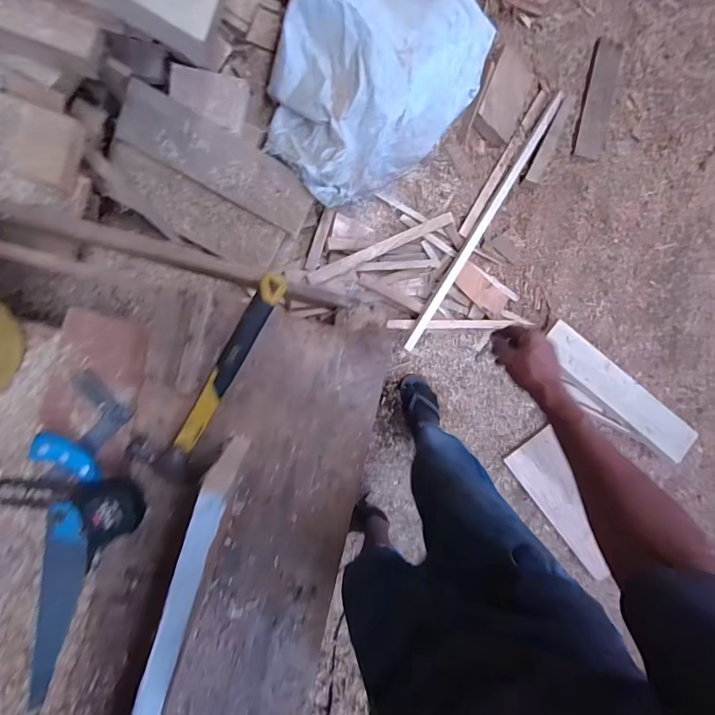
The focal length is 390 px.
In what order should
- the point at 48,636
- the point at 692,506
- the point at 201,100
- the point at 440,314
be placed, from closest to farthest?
the point at 48,636 → the point at 201,100 → the point at 440,314 → the point at 692,506

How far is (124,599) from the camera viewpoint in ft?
1.786

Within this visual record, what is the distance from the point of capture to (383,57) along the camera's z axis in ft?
2.670

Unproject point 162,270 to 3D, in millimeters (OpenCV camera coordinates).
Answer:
(-438, -193, 841)

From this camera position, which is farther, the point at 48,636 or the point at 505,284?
the point at 505,284

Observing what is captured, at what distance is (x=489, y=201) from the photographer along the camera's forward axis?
4.194ft

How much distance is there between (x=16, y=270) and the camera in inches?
25.77

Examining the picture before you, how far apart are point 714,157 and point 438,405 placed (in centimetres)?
126.0

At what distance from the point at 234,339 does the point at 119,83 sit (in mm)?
686

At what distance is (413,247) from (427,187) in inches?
7.67

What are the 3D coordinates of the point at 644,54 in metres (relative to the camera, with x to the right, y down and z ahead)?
(0.962, -1.023, 1.346)

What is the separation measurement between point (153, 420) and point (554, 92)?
1.580 meters

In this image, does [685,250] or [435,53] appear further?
[685,250]

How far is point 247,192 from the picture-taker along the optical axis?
0.867m

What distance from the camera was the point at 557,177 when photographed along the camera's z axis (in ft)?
4.480

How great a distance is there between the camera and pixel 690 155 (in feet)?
4.517

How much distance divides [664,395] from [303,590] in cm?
144.4

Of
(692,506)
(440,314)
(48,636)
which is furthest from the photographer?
(692,506)

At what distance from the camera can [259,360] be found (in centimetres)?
58.5

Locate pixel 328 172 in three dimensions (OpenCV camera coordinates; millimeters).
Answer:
(-69, -417, 866)

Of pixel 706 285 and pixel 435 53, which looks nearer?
pixel 435 53

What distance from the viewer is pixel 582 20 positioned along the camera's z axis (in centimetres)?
131.1

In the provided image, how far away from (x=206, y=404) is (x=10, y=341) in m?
0.271
